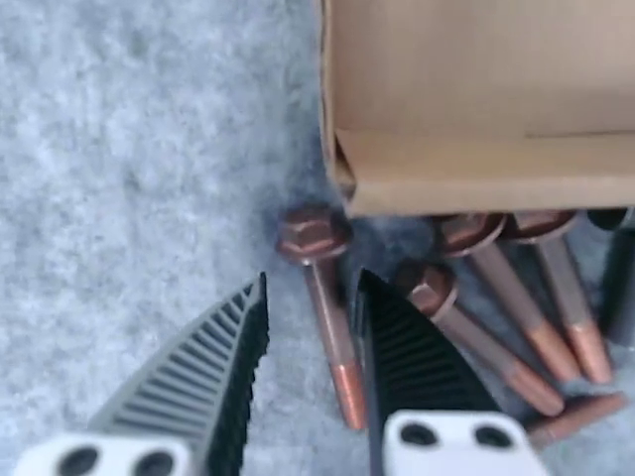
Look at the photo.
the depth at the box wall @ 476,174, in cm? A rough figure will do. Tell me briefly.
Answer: The distance from the camera to the box wall @ 476,174 is 8 cm.
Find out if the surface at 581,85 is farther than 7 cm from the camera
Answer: yes
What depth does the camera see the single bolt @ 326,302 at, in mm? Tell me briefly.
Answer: The single bolt @ 326,302 appears at a camera distance of 120 mm.
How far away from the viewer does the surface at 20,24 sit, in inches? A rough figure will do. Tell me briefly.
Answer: The distance from the camera to the surface at 20,24 is 4 in.
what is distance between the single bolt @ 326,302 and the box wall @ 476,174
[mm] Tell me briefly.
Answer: A string stretched from the single bolt @ 326,302 to the box wall @ 476,174 would measure 57 mm.
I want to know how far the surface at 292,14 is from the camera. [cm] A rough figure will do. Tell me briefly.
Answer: Along the camera's viewing axis, the surface at 292,14 is 10 cm out.
